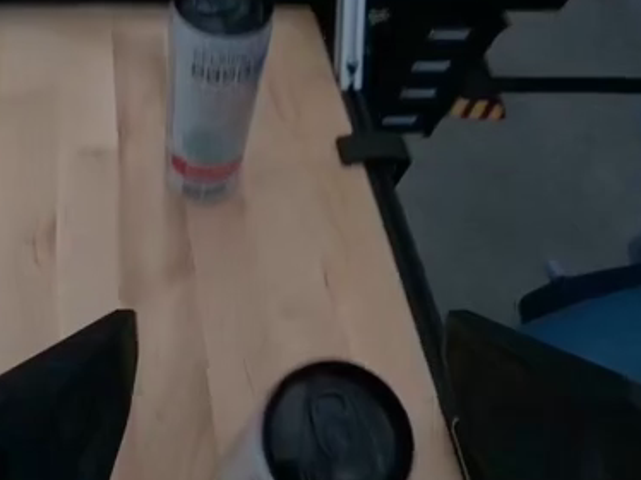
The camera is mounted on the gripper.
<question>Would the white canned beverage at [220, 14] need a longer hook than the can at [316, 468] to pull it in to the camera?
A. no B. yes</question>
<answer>B.</answer>
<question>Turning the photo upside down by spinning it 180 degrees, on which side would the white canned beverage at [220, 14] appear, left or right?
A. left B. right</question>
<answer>B.</answer>
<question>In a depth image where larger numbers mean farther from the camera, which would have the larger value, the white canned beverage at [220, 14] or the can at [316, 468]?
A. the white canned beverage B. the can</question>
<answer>A.</answer>
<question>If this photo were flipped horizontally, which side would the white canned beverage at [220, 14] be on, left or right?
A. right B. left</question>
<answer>A.</answer>
